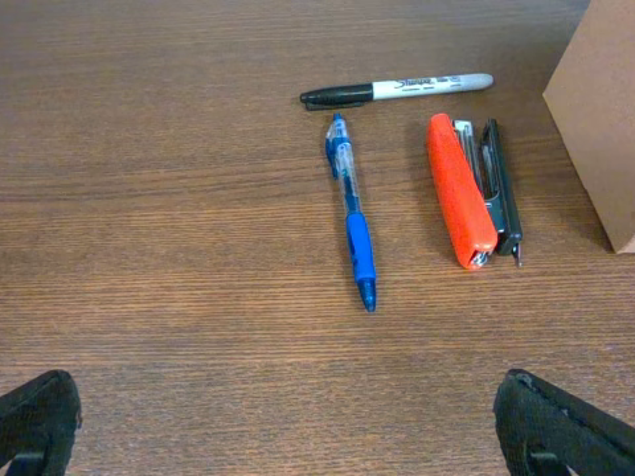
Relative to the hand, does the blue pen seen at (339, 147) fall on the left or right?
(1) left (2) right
(2) right
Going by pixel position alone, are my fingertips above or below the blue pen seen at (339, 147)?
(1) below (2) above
(1) below
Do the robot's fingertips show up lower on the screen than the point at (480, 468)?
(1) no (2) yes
(1) no
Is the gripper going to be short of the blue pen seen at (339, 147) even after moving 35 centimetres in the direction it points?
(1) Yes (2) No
(2) No
